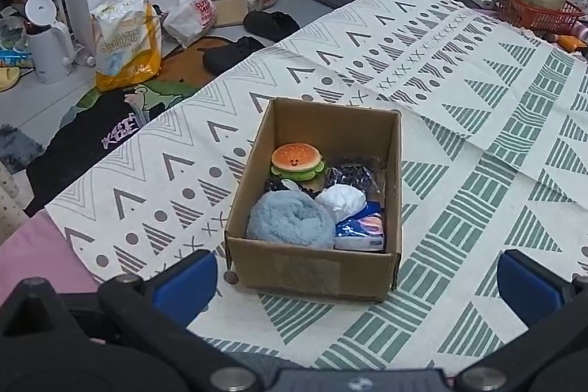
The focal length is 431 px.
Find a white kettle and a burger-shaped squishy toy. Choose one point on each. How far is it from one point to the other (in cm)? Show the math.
White kettle: pixel (46, 38), depth ≈ 111.0 cm
Burger-shaped squishy toy: pixel (297, 160), depth ≈ 50.6 cm
Difference across the image ≈ 103.2 cm
Depth difference = 111.0 − 50.6 = 60.4 cm
Distance = √(difference across the image² + depth difference²) = √(103.2² + 60.4²) = 119.6 cm
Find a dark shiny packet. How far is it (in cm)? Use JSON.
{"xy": [355, 170], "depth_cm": 49.2}
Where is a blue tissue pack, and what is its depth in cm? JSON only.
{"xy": [362, 231], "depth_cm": 43.3}
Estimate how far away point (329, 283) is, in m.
0.388
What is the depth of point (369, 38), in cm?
75.6
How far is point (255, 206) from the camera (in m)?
0.422
